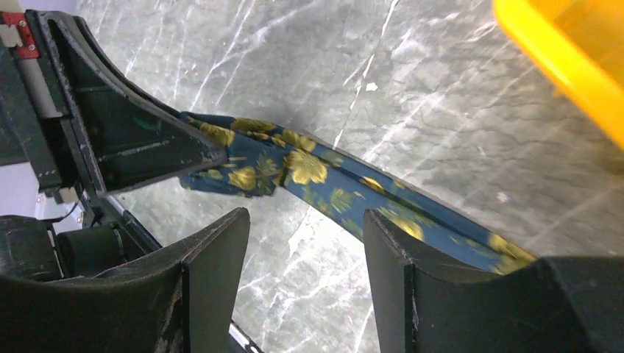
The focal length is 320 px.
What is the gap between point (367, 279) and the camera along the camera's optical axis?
0.775ft

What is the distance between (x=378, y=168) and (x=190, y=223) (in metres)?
0.23

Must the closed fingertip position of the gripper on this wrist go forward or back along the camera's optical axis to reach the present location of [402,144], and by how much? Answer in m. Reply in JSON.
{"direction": "forward", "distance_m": 0.070}

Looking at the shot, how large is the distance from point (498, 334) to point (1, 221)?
0.44m

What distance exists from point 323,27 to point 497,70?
13.1 centimetres

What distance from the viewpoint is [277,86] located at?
0.906ft

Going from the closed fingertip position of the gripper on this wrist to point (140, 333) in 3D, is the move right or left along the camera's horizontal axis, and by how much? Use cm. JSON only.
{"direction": "left", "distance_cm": 2.8}

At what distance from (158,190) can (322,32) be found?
267mm

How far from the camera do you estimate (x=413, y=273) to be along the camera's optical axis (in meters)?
0.07

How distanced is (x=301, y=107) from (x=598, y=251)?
0.21m

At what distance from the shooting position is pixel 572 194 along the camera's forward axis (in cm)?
17.0

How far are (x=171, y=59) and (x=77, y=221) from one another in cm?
31.0

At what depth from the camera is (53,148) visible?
17.0cm

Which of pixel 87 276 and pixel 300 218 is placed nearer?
pixel 300 218

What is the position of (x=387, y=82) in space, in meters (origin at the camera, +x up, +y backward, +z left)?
(0.065, -0.223, -0.049)

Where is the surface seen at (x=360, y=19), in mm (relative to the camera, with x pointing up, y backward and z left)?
(114, -232, -31)

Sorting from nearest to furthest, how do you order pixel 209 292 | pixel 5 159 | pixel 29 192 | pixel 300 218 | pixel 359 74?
pixel 209 292
pixel 5 159
pixel 359 74
pixel 300 218
pixel 29 192

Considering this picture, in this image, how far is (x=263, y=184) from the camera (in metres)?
0.25

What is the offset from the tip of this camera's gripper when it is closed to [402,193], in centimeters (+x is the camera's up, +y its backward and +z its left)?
(0.6, -6.6, -6.2)

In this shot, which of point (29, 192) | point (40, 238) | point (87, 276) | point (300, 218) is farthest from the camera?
point (29, 192)

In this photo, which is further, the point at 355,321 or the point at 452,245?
the point at 355,321

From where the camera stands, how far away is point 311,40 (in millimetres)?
256

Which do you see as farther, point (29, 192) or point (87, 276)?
point (29, 192)

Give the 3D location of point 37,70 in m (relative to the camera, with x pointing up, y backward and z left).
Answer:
(0.051, -0.155, 0.137)

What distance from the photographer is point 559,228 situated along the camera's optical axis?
173mm

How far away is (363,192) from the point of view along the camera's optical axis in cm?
22.4

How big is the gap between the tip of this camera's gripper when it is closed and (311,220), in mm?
114
